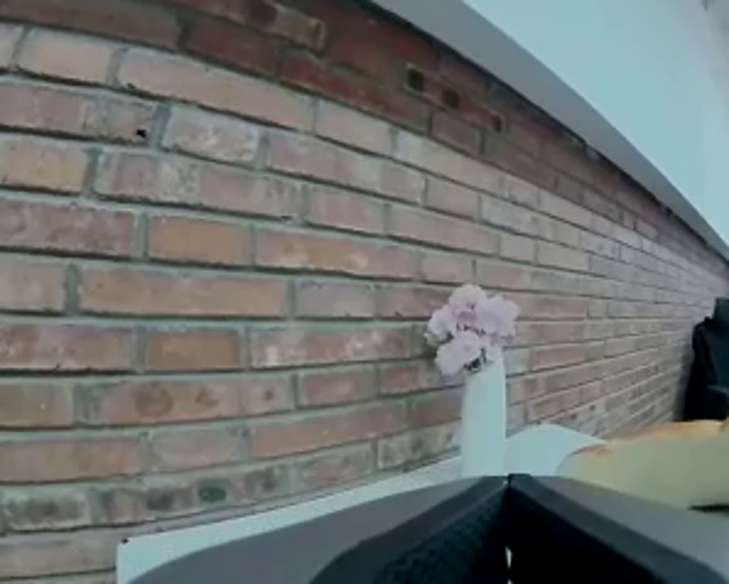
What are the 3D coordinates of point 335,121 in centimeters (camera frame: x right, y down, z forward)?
(-4.8, -22.3, 48.8)

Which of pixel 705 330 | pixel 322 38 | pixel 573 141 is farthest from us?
pixel 705 330

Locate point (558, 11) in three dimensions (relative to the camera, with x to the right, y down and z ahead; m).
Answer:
(0.289, -0.501, 0.493)

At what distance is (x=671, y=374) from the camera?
1.219m

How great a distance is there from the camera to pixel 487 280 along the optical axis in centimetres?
63.2

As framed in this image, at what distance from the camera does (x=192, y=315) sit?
1.397 feet

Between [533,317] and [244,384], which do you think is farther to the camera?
[533,317]

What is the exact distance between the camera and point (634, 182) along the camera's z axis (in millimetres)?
929

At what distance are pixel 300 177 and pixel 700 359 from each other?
1803mm

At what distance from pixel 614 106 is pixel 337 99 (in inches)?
22.10

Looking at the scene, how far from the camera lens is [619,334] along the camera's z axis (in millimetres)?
922

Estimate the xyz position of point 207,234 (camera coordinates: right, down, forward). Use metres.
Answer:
(-0.176, -0.063, 0.430)

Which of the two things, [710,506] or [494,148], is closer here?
[710,506]

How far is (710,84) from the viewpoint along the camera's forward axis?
3.583ft

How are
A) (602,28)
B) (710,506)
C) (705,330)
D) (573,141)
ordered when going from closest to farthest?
(710,506)
(602,28)
(573,141)
(705,330)

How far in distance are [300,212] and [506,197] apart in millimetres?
387

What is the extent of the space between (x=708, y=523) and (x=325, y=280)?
46.9 centimetres

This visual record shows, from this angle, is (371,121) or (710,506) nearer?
(710,506)

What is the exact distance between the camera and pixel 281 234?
1.535ft

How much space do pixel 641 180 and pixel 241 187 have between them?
1011 mm

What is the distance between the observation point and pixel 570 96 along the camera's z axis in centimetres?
54.8

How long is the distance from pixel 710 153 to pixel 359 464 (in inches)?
68.87

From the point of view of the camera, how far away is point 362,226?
0.516 metres
